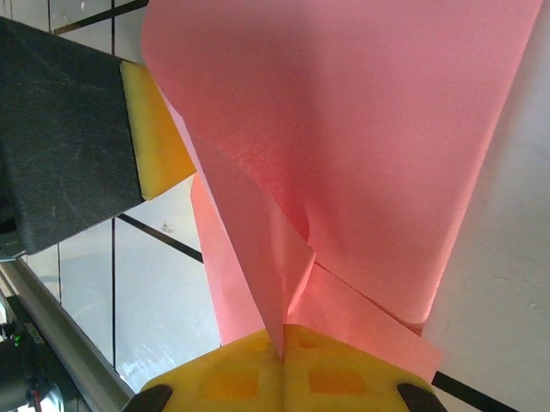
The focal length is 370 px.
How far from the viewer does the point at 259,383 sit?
0.210 ft

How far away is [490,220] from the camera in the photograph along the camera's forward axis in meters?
0.07

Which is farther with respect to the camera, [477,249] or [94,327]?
[94,327]

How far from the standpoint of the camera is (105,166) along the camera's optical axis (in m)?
0.09

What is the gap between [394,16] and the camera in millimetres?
81

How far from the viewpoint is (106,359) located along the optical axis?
9.03 inches

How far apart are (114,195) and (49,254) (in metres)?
0.25

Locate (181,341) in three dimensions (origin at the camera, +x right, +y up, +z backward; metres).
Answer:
(-0.042, -0.061, -0.161)

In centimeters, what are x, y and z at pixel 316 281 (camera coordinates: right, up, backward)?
(1.2, -2.1, -10.2)

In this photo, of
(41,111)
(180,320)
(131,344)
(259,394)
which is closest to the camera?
(259,394)

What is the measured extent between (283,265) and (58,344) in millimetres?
291

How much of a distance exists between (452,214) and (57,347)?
33.6cm

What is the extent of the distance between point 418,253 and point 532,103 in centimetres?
3.7

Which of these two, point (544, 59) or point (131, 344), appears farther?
point (131, 344)

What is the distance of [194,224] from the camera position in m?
0.14

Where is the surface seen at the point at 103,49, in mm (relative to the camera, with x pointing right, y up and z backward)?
(-89, 81, -189)

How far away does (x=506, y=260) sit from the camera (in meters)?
0.07

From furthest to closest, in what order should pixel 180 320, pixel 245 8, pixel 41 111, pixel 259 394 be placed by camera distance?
1. pixel 180 320
2. pixel 245 8
3. pixel 41 111
4. pixel 259 394

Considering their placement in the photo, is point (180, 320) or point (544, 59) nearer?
point (544, 59)

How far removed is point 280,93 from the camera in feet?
0.34

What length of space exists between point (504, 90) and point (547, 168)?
1.6 cm

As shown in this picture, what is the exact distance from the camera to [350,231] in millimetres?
94

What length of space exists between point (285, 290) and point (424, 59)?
0.218 ft
